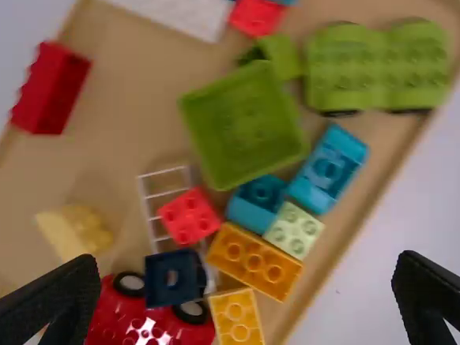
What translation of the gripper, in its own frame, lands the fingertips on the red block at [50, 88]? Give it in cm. Left by 13.5 centimetres, then up by 2.4 centimetres, then forward by 14.0 centimetres
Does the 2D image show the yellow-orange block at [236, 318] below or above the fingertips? Below
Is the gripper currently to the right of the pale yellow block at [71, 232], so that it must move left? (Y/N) Y
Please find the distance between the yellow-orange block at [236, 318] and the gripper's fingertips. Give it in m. 0.152 metres
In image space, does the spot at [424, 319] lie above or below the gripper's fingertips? Below
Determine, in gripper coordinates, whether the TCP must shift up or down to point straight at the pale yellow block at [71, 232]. Down
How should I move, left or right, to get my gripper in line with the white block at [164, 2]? Left
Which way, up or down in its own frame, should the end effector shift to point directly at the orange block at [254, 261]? Down
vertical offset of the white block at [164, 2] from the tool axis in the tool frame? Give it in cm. Up by 7.6 centimetres
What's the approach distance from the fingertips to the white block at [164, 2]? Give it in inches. 7.0 inches
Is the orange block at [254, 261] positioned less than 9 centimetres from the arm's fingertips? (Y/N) N
